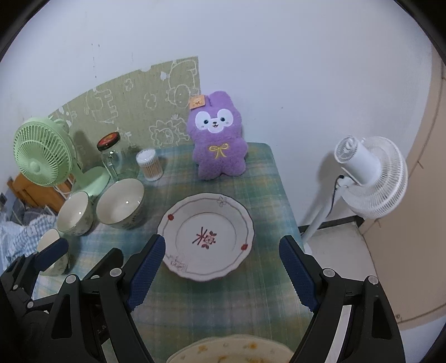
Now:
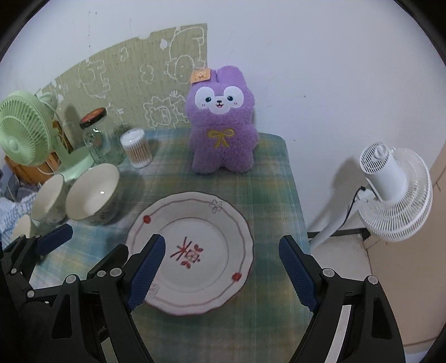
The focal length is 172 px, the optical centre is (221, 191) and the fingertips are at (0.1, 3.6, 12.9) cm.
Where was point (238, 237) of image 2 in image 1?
[242, 221]
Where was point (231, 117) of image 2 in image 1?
[225, 134]
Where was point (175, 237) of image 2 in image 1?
[194, 228]
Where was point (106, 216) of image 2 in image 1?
[136, 219]
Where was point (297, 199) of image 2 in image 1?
[283, 191]
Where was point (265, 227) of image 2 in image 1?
[260, 213]
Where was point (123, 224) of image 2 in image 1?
[148, 226]
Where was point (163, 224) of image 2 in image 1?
[183, 220]
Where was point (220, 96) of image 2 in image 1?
[215, 118]
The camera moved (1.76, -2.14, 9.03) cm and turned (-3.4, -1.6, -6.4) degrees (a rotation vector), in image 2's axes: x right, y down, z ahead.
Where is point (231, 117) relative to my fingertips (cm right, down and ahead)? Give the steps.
Same point in image 1: (225, 134)
Lens distortion: small
Without the rotation = (225, 134) rotated by (3.4, 1.6, 6.4) degrees = (237, 123)
Shift in x = 237 - 231 = 6 px, too small to triangulate
Depth ≈ 27.8 cm
Right of the camera ≈ 1.7 cm
Down from the camera ≈ -12.7 cm
From the fingertips = (right, down, depth) - fingertips = (1.7, -12.7, 27.8) - (0.1, 3.6, 12.9) = (1.6, -16.3, 14.9) cm
Would the fingertips close on that exact spot? no
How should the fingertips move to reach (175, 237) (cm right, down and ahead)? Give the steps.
Same point in image 1: (194, 228)
Lens distortion: small
Without the rotation = (194, 228) rotated by (3.4, 1.6, 6.4) degrees = (196, 214)
Shift in y = 214 - 237 = -23 px
Pixels from centre = 214 - 191 = 23 px
Depth = (focal length * move down - pixels from centre * move ahead) / shift = (172 * (-2.14) - 23 * 9.03) / (-23) = (-368.08 - 207.69) / (-23) = -575.77 / (-23) = 25.0 cm
Right of the camera ≈ -7.0 cm
Down from the camera ≈ 7.1 cm
From the fingertips = (right, down, depth) - fingertips = (-7.0, 7.1, 25.0) - (0.1, 3.6, 12.9) = (-7.1, 3.5, 12.1) cm
Would the fingertips close on that exact spot? no
